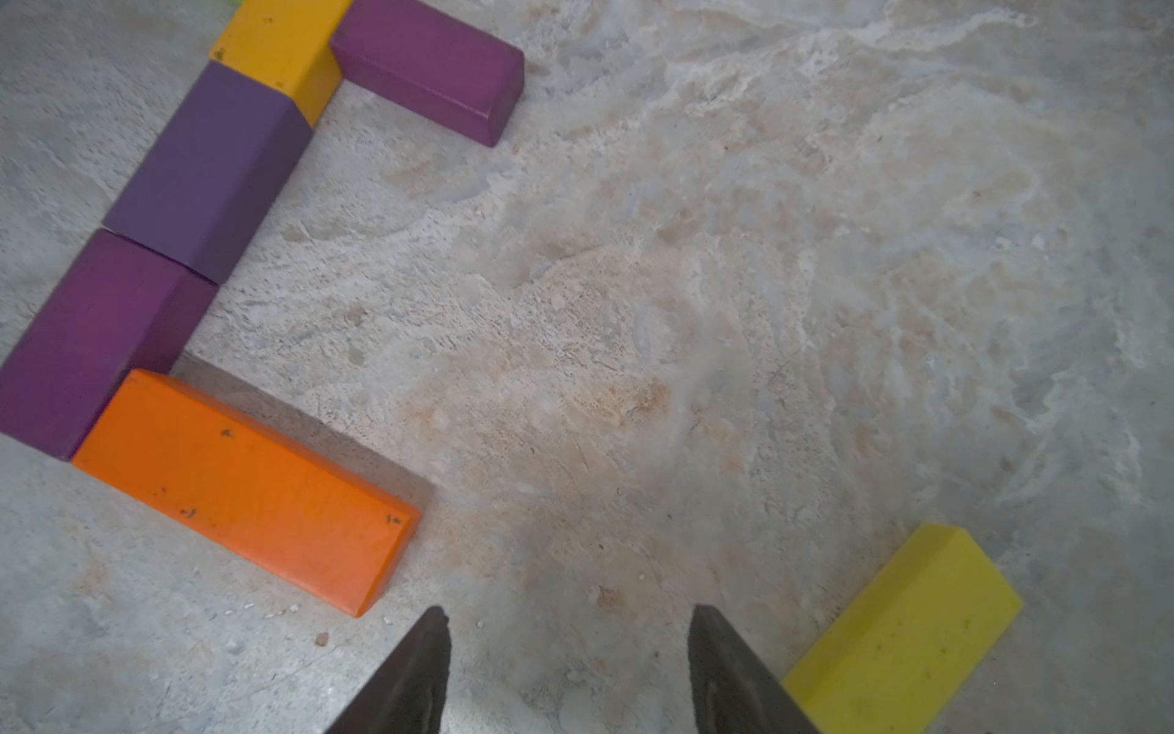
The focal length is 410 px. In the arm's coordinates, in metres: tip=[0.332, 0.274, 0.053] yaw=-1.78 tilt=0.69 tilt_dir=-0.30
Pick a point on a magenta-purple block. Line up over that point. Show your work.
Magenta-purple block: at (409, 52)
Spot straight below the gripper: (561, 584)
Error right in the image ≈ -0.057 m
Error up in the image ≈ 0.169 m
Image right, in the arm's axes = (cos(yaw), sin(yaw)) = (cos(-1.78), sin(-1.78)) = (-0.208, -0.978)
Image up, in the arm's axes = (-sin(yaw), cos(yaw)) = (0.978, -0.208)
Move = error right × image right + error up × image up = -0.057 × (-0.208, -0.978) + 0.169 × (0.978, -0.208) = (0.177, 0.021) m
Goal = tip + move = (0.332, 0.274) + (0.177, 0.021) = (0.509, 0.295) m
Distance to move = √(0.177² + 0.021²) = 0.178 m
Lined up before the move (within 0.02 m)? 0.178 ≥ 0.02, so no
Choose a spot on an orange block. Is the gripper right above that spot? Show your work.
Orange block: at (169, 447)
Spot straight below the gripper: (561, 584)
Error right in the image ≈ -0.116 m
Error up in the image ≈ 0.039 m
Image right, in the arm's axes = (cos(yaw), sin(yaw)) = (cos(-1.78), sin(-1.78)) = (-0.208, -0.978)
Image up, in the arm's axes = (-sin(yaw), cos(yaw)) = (0.978, -0.208)
Move = error right × image right + error up × image up = -0.116 × (-0.208, -0.978) + 0.039 × (0.978, -0.208) = (0.062, 0.105) m
Goal = tip + move = (0.332, 0.274) + (0.062, 0.105) = (0.394, 0.379) m
Distance to move = √(0.062² + 0.105²) = 0.122 m
Lined up (within 0.02 m)? 0.122 ≥ 0.02, so no
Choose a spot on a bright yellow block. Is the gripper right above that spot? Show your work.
Bright yellow block: at (886, 666)
Spot straight below the gripper: (561, 584)
Error right in the image ≈ 0.099 m
Error up in the image ≈ -0.019 m
Image right, in the arm's axes = (cos(yaw), sin(yaw)) = (cos(-1.78), sin(-1.78)) = (-0.208, -0.978)
Image up, in the arm's axes = (-sin(yaw), cos(yaw)) = (0.978, -0.208)
Move = error right × image right + error up × image up = 0.099 × (-0.208, -0.978) + (-0.019) × (0.978, -0.208) = (-0.039, -0.093) m
Goal = tip + move = (0.332, 0.274) + (-0.039, -0.093) = (0.293, 0.181) m
Distance to move = √((-0.039)² + (-0.093)²) = 0.101 m
Lined up (within 0.02 m)? 0.101 ≥ 0.02, so no
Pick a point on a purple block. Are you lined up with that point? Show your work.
Purple block: at (202, 189)
Spot straight below the gripper: (561, 584)
Error right in the image ≈ -0.117 m
Error up in the image ≈ 0.115 m
Image right, in the arm's axes = (cos(yaw), sin(yaw)) = (cos(-1.78), sin(-1.78)) = (-0.208, -0.978)
Image up, in the arm's axes = (-sin(yaw), cos(yaw)) = (0.978, -0.208)
Move = error right × image right + error up × image up = -0.117 × (-0.208, -0.978) + 0.115 × (0.978, -0.208) = (0.137, 0.091) m
Goal = tip + move = (0.332, 0.274) + (0.137, 0.091) = (0.469, 0.365) m
Distance to move = √(0.137² + 0.091²) = 0.164 m
Lined up (within 0.02 m)? 0.164 ≥ 0.02, so no
